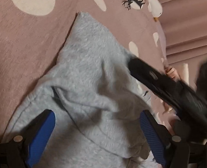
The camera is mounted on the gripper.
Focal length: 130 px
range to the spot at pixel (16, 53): 0.09 meters
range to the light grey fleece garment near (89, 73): 0.16 meters
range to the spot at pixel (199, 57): 1.34 meters
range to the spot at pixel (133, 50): 0.39 meters
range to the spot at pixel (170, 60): 1.50 meters
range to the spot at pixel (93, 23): 0.19 meters
